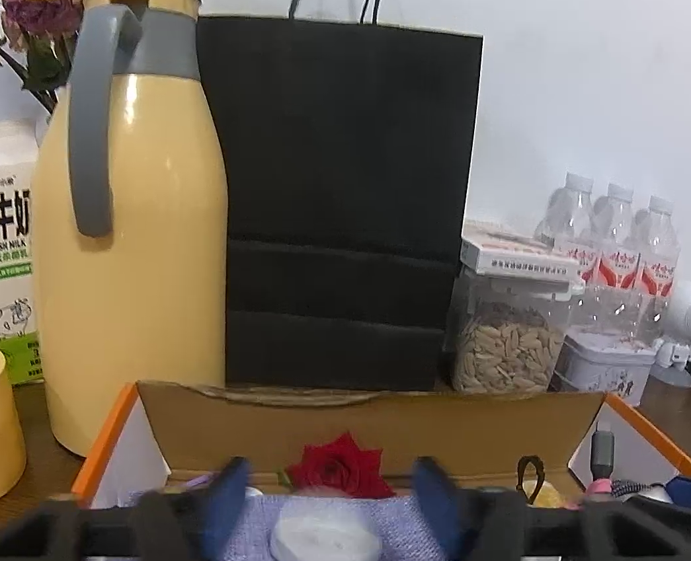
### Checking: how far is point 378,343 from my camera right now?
Maybe 437 millimeters.

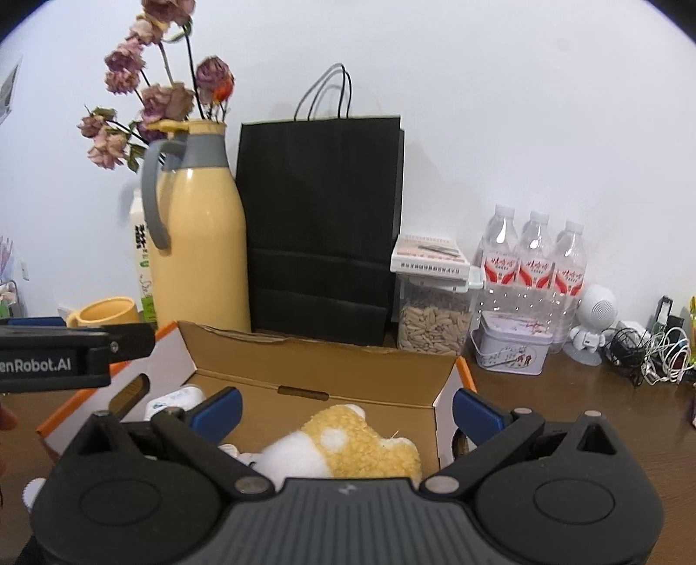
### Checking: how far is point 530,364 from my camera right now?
Maybe 411 millimeters.

